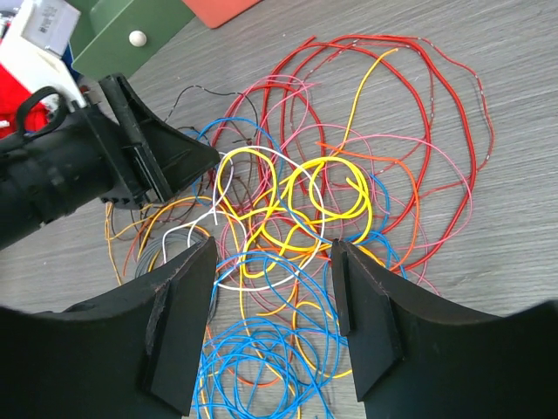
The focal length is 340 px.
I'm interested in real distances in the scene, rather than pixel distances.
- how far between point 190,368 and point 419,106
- about 28.5 cm
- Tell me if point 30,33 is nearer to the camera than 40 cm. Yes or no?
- yes
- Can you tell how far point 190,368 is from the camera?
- about 11.0 cm
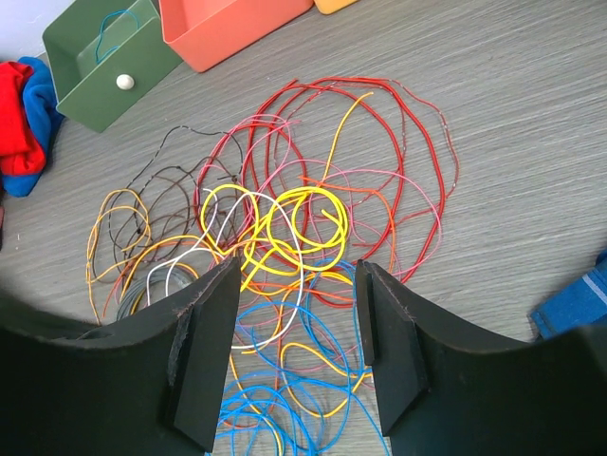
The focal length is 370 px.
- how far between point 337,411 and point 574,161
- about 27.6 cm
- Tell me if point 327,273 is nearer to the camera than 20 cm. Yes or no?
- no
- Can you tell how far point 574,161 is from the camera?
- about 28.9 cm
